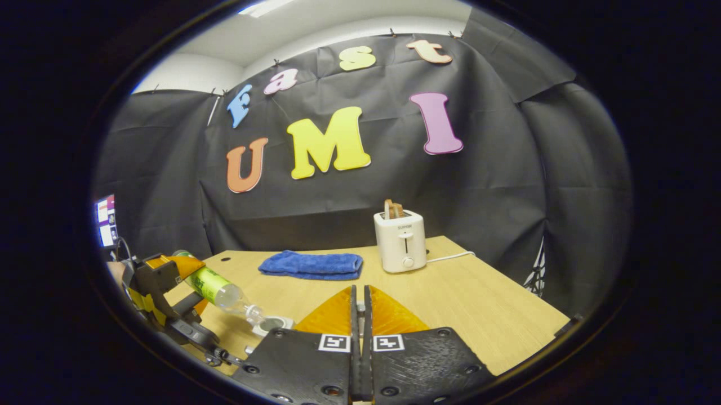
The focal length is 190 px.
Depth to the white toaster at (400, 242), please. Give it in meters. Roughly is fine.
About 0.43 meters.

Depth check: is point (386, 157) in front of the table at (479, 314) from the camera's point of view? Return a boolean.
false

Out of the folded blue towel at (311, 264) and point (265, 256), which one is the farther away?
Point (265, 256) is more distant.

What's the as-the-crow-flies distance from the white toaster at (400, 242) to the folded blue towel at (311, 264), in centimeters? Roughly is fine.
27 centimeters or so.

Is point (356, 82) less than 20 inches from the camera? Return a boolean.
false

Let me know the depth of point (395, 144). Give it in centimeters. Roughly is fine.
I'd say 64 centimeters.

